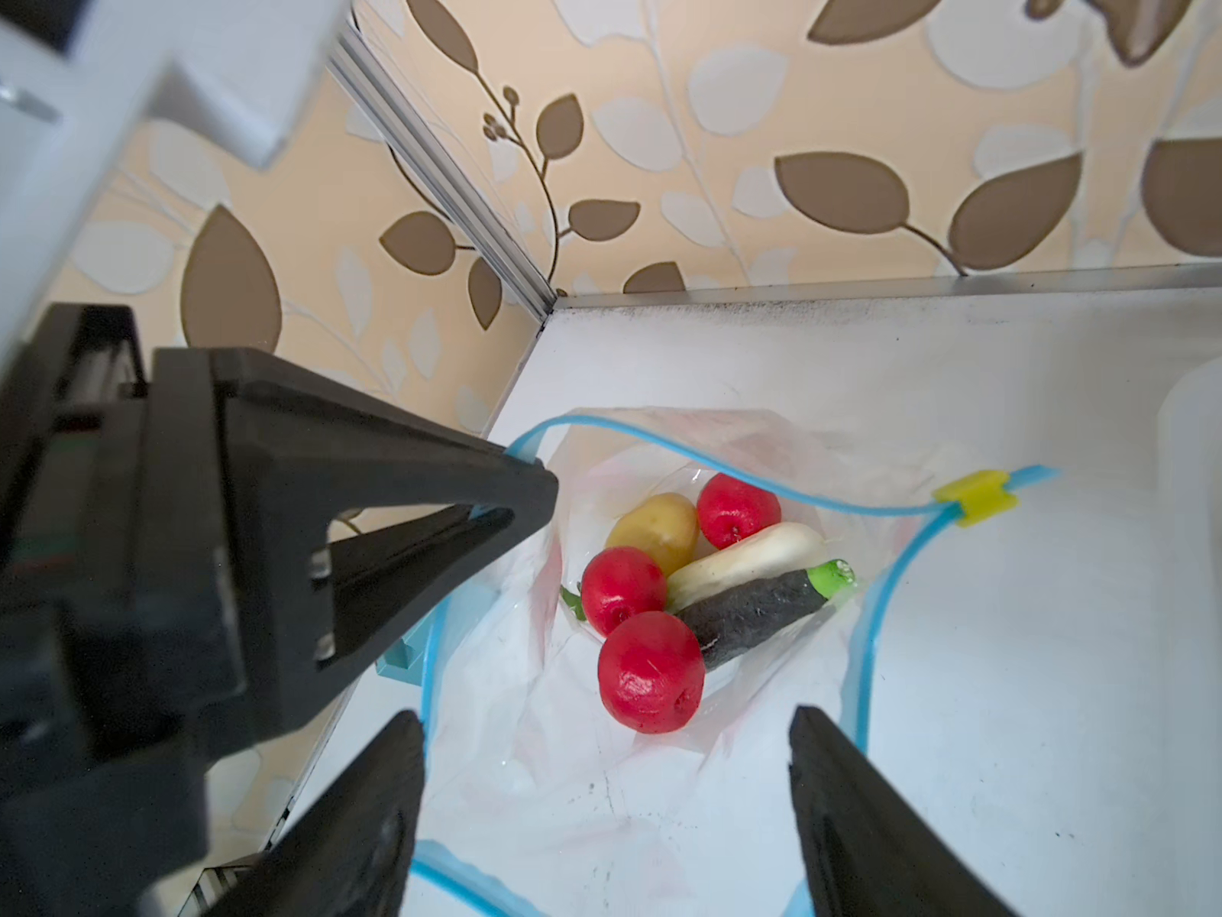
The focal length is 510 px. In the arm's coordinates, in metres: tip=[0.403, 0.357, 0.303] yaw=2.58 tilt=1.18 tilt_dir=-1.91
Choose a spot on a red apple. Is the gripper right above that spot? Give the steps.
Red apple: at (738, 507)
Going straight down, the gripper lands at: (849, 824)
Error right in the image ≈ -0.017 m
Error up in the image ≈ 0.173 m
Image right, in the arm's axes = (cos(yaw), sin(yaw)) = (cos(2.58), sin(2.58)) = (-0.846, 0.533)
Image up, in the arm's axes = (-sin(yaw), cos(yaw)) = (-0.533, -0.846)
Move = error right × image right + error up × image up = -0.017 × (-0.846, 0.533) + 0.173 × (-0.533, -0.846) = (-0.078, -0.155) m
New position = tip + move = (0.403, 0.357) + (-0.078, -0.155) = (0.325, 0.202) m
Length of the move = √((-0.078)² + (-0.155)²) = 0.174 m
Lined up (within 0.02 m)? 0.174 ≥ 0.02, so no
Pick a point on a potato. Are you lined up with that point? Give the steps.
Potato: at (657, 526)
Going straight down, the gripper lands at: (849, 824)
Error right in the image ≈ -0.079 m
Error up in the image ≈ 0.177 m
Image right, in the arm's axes = (cos(yaw), sin(yaw)) = (cos(2.58), sin(2.58)) = (-0.846, 0.533)
Image up, in the arm's axes = (-sin(yaw), cos(yaw)) = (-0.533, -0.846)
Move = error right × image right + error up × image up = -0.079 × (-0.846, 0.533) + 0.177 × (-0.533, -0.846) = (-0.028, -0.192) m
New position = tip + move = (0.403, 0.357) + (-0.028, -0.192) = (0.375, 0.165) m
Length of the move = √((-0.028)² + (-0.192)²) = 0.194 m
Lined up (within 0.02 m)? 0.194 ≥ 0.02, so no
